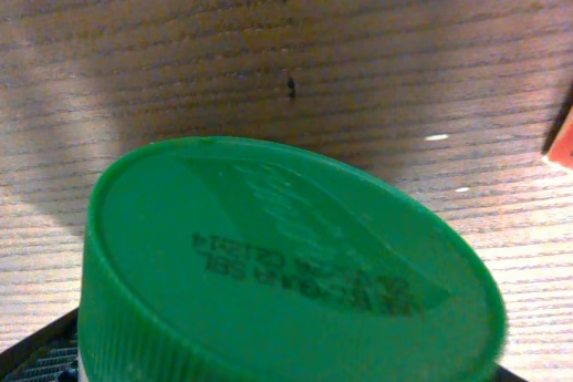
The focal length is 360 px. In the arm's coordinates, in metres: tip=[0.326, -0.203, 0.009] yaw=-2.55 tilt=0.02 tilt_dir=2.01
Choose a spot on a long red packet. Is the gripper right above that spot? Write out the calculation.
Long red packet: pixel (569, 154)
Going straight down, the gripper lands at: (235, 281)
Error right in the image: about 0.076 m
Error up in the image: about 0.047 m
Image right, in the arm's axes = (cos(yaw), sin(yaw)) = (cos(-2.55), sin(-2.55)) = (-0.830, -0.558)
Image up, in the arm's axes = (-sin(yaw), cos(yaw)) = (0.558, -0.830)
Move = error right * image right + error up * image up = 0.076 * (-0.830, -0.558) + 0.047 * (0.558, -0.830) = (-0.037, -0.081) m
Goal = tip + move = (0.326, -0.203) + (-0.037, -0.081) = (0.289, -0.284) m
Length of the move = sqrt((-0.037)^2 + (-0.081)^2) = 0.089 m
Lined up (within 0.02 m)? 0.089 >= 0.02, so no
